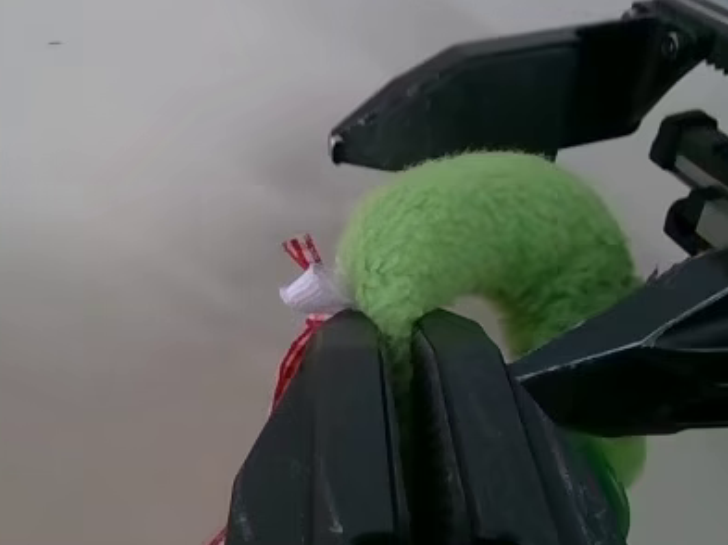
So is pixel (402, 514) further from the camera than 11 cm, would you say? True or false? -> False.
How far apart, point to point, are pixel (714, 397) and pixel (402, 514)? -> 5.0 cm.
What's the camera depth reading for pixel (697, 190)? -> 14.8 cm.
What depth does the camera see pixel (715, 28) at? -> 14.1 cm.
